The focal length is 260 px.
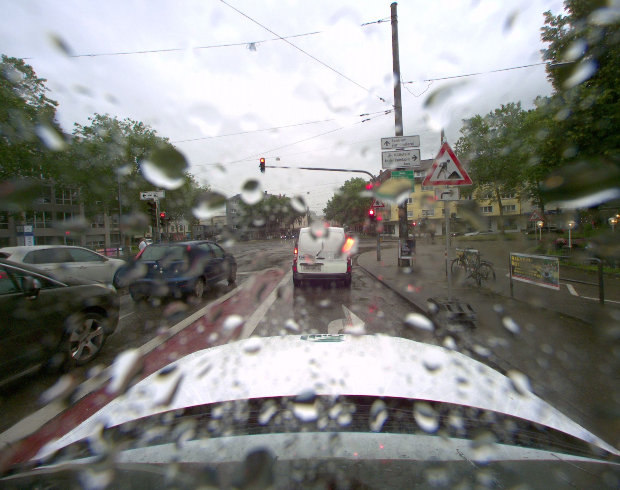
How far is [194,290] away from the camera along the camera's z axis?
6.39 m

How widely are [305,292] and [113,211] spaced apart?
176 ft

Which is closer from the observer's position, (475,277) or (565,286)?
(475,277)

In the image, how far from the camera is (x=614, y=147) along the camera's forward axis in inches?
510

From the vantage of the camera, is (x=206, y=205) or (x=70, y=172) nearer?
(x=70, y=172)

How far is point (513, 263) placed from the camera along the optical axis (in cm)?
593

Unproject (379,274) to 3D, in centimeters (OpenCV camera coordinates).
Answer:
(251, 106, 954)

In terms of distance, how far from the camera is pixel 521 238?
30.7 m

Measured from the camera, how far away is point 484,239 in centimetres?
3197

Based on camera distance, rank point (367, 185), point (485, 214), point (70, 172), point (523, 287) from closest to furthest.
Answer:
point (523, 287)
point (367, 185)
point (70, 172)
point (485, 214)

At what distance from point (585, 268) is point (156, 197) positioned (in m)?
21.9

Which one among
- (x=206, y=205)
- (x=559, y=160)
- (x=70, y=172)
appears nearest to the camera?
(x=559, y=160)

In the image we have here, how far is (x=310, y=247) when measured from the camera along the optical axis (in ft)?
24.9

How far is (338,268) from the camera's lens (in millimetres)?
7507

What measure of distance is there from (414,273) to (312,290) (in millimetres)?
6371

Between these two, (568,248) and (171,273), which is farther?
(568,248)

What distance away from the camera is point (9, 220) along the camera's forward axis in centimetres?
4288

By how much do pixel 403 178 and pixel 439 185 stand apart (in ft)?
26.3

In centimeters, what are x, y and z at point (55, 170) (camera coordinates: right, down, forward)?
(-2995, -873, 3184)

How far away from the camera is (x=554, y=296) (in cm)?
666

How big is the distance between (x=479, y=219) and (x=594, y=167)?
133 feet

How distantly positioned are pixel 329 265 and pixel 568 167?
1769cm

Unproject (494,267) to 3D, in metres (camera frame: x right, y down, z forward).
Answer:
(4.73, 0.57, 6.66)
